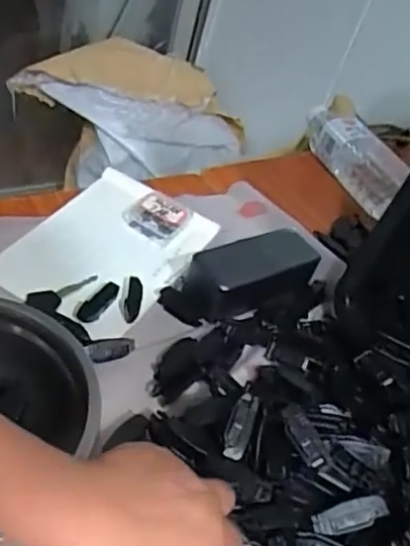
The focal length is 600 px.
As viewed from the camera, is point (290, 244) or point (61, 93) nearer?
point (290, 244)

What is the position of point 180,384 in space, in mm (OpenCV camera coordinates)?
(-20, 91, 489)

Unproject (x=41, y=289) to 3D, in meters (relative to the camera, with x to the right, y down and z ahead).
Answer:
(-0.148, 0.015, 0.533)

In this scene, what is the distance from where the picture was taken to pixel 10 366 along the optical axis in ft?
1.436

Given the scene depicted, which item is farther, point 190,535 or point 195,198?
point 195,198

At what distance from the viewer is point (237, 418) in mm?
434

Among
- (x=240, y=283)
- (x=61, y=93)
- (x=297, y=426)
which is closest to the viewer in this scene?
(x=297, y=426)

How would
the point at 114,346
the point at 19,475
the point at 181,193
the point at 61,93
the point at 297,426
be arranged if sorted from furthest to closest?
the point at 61,93
the point at 181,193
the point at 114,346
the point at 297,426
the point at 19,475

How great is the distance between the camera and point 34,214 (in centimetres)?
60.8

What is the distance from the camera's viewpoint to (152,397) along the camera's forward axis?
1.599 ft

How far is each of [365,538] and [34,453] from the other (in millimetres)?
241

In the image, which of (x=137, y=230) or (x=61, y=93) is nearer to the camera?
(x=137, y=230)

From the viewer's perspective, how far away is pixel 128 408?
1.555 ft

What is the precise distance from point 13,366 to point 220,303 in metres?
0.197

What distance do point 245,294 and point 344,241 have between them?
19.1 centimetres

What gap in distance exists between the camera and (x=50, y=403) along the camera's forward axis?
16.89 inches

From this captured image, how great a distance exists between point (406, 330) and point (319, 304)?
104 millimetres

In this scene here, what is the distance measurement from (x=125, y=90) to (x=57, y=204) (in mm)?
656

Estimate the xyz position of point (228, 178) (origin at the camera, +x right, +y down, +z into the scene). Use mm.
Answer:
(27, -116, 764)

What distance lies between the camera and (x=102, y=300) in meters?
0.537

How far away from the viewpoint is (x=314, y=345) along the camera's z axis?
0.528 meters

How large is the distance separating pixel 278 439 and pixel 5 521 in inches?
8.97

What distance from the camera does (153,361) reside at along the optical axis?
1.679ft
